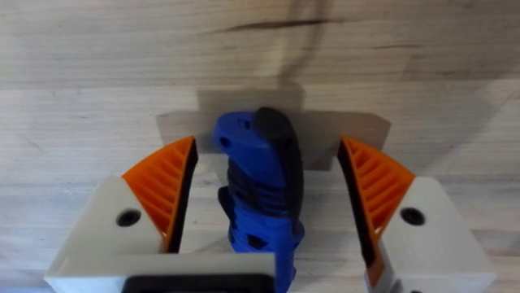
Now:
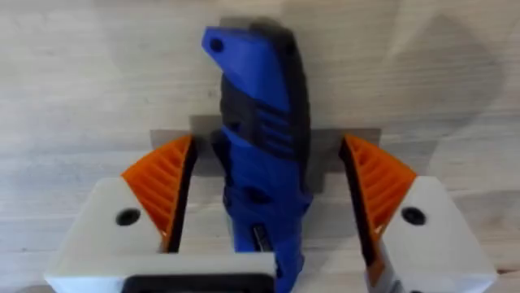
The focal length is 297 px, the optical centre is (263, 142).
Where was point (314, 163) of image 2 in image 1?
[307, 203]
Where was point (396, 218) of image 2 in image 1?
on the gripper
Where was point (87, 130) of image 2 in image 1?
[115, 171]
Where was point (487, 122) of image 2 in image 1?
[460, 182]
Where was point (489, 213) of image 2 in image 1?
hidden
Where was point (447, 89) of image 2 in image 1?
[426, 158]
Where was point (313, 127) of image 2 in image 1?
[307, 178]
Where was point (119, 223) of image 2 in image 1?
on the gripper
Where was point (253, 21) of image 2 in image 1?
[257, 104]
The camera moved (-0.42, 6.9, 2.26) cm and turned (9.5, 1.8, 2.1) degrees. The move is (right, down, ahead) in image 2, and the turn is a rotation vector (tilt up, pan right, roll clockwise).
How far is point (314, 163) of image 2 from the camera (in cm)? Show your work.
In image 1: (307, 203)
Lens distortion: small
Without the rotation = (307, 203) rotated by (-9.5, -1.8, -2.1) degrees = (303, 255)
Parallax in y = 255 - 163 = 92 px
Pixels from centre = 255 - 142 = 113 px
Depth = (focal length * move down - pixels from centre * move ahead) / parallax = (297 * 6.9 - 113 * 2.26) / 92 = (2049.3 - 255.38) / 92 = 1793.92 / 92 = 19.5 cm
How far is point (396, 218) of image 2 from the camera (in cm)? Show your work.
In image 1: it moves with the camera, so can't triangulate
Depth: about 11.5 cm
